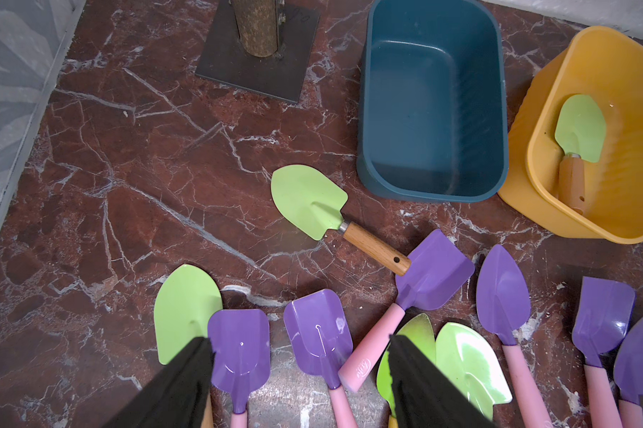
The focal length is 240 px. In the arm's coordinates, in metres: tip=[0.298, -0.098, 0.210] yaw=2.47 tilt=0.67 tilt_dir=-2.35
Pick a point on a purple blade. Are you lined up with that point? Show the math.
Purple blade: pixel (503, 302)
Spot straight below the gripper: (284, 290)
Error right in the picture ≈ 0.277 m
Error up in the picture ≈ -0.015 m
Picture right, in the arm's axes = (cos(yaw), sin(yaw)) = (cos(2.47), sin(2.47)) = (-0.783, 0.622)
Picture up, in the arm's axes = (-sin(yaw), cos(yaw)) = (-0.622, -0.783)
Move = error right · picture right + error up · picture up = 0.277 · (-0.783, 0.622) + (-0.015) · (-0.622, -0.783) = (-0.208, 0.184) m
Target = tip + move = (0.298, -0.098) + (-0.208, 0.184) = (0.090, 0.086) m
Length of the move = √((-0.208)² + 0.184²) = 0.278 m
Lined up (within 0.02 m)? 0.278 ≥ 0.02, so no
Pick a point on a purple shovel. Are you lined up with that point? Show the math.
Purple shovel: pixel (441, 269)
Spot straight below the gripper: (284, 290)
Error right in the picture ≈ 0.193 m
Error up in the picture ≈ 0.023 m
Picture right, in the arm's axes = (cos(yaw), sin(yaw)) = (cos(2.47), sin(2.47)) = (-0.783, 0.622)
Picture up, in the arm's axes = (-sin(yaw), cos(yaw)) = (-0.622, -0.783)
Move = error right · picture right + error up · picture up = 0.193 · (-0.783, 0.622) + 0.023 · (-0.622, -0.783) = (-0.165, 0.102) m
Target = tip + move = (0.298, -0.098) + (-0.165, 0.102) = (0.133, 0.004) m
Length of the move = √((-0.165)² + 0.102²) = 0.194 m
Lined up (within 0.02 m)? 0.194 ≥ 0.02, so no
